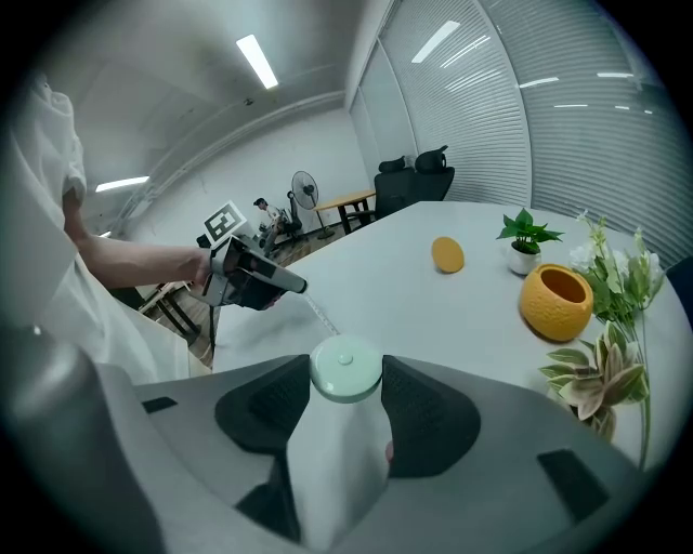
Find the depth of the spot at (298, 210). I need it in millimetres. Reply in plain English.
From the viewpoint of this photo, the spot at (298, 210) is 3671 millimetres away.

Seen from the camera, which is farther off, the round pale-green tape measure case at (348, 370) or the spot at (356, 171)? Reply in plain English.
Between the spot at (356, 171) and the round pale-green tape measure case at (348, 370), the one that lies farther from the camera is the spot at (356, 171).

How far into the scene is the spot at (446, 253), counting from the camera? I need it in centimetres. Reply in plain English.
The spot at (446, 253) is at a depth of 27.3 centimetres.

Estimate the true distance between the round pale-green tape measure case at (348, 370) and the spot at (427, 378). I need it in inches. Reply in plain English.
The round pale-green tape measure case at (348, 370) and the spot at (427, 378) are 2.1 inches apart.

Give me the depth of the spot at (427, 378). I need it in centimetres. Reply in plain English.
From the viewpoint of this photo, the spot at (427, 378) is 6.1 centimetres away.

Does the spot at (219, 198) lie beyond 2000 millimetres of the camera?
Yes

